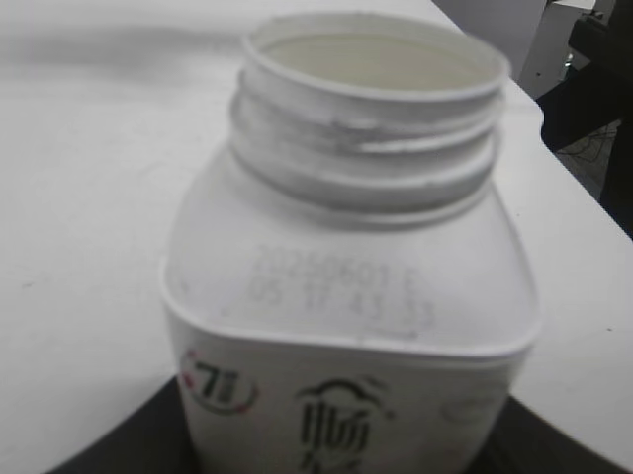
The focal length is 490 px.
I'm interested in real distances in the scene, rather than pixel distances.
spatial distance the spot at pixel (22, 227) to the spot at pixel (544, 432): 8 in.
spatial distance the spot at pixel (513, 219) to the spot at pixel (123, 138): 8 in.
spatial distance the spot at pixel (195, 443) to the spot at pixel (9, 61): 13 in.
